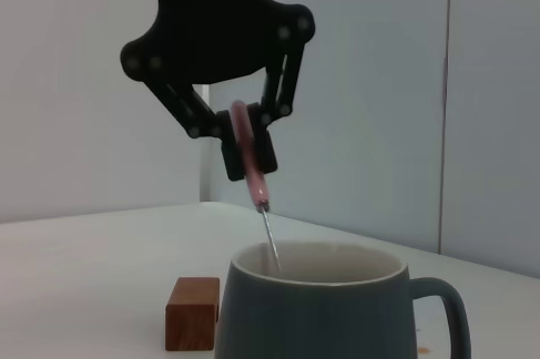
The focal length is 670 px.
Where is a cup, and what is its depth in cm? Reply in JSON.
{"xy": [311, 347], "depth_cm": 25.7}
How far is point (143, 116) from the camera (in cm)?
91.4
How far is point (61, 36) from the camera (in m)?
0.827
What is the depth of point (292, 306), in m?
0.260
